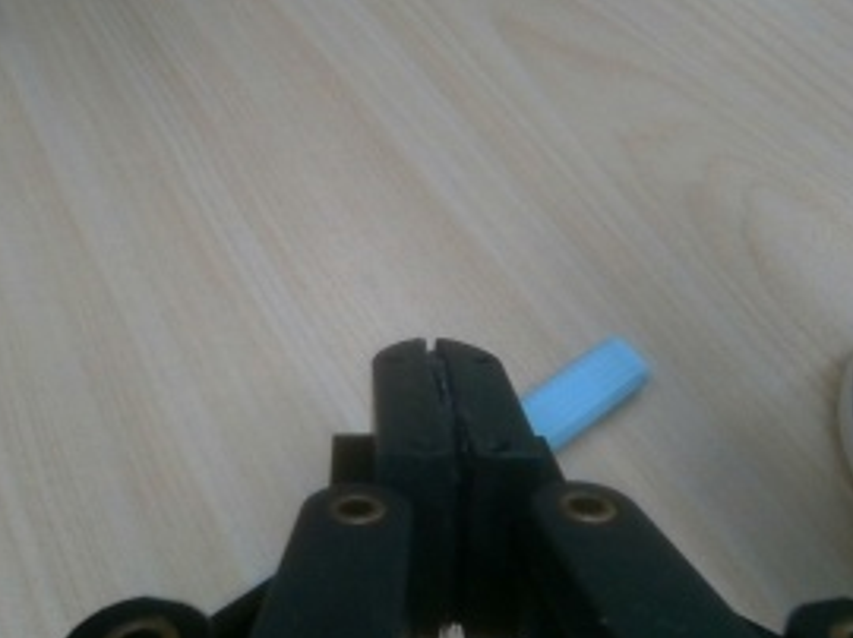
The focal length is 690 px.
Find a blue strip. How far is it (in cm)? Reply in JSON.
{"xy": [592, 386], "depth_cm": 13.5}
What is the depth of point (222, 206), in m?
0.170
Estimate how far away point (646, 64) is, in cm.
19.1
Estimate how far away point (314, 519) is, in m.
0.068
